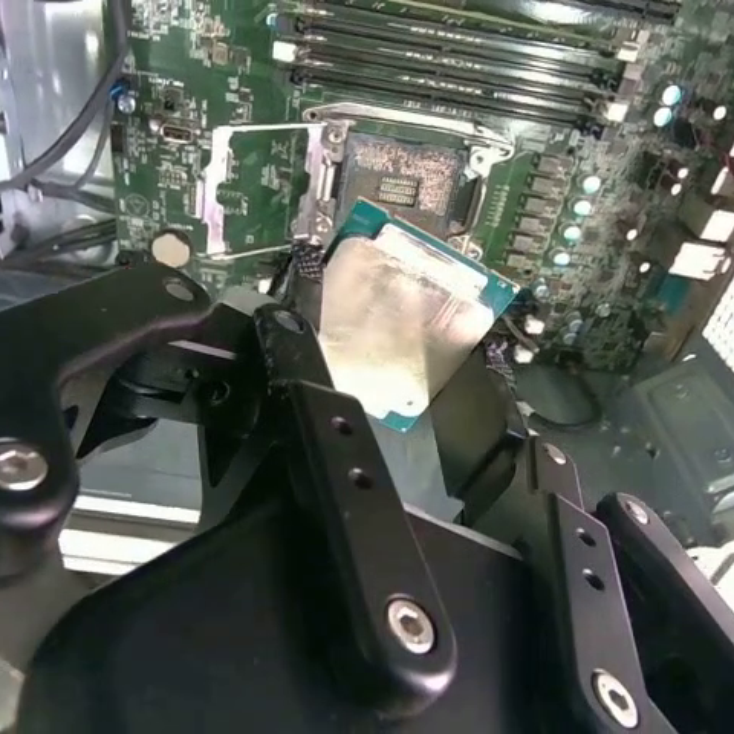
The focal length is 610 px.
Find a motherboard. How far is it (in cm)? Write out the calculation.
Position in the image: (543, 136)
Edge pixels: (116, 185), (722, 185)
Size in the image = 722 - 116 = 606 px
Actual size: about 29.5 cm
Distance from the camera = focal length * actual size / size in the image = 610 * 29.5 / 606 = 29.7 cm
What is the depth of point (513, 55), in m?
0.267
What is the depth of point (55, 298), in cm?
8.6
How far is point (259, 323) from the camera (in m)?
0.111
